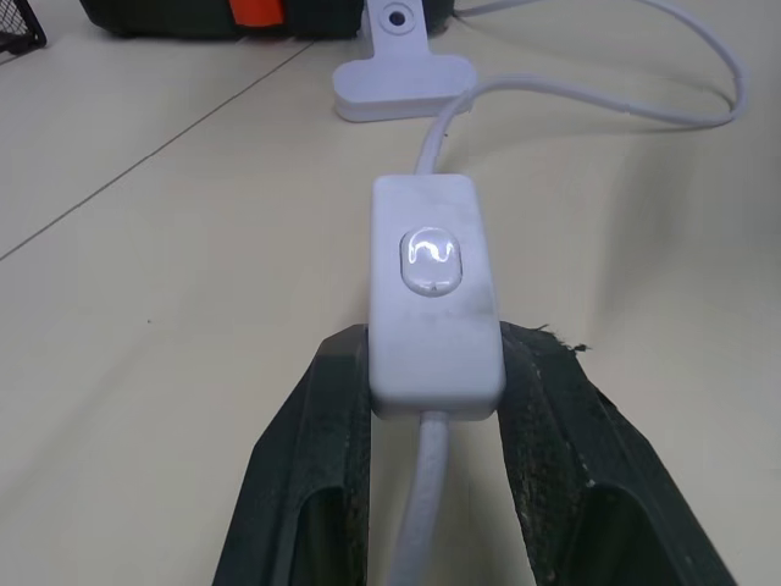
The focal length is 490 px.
> Would the switch at (433, 294) make it through a 1.1 centimetres-wide passage? True or false?
false
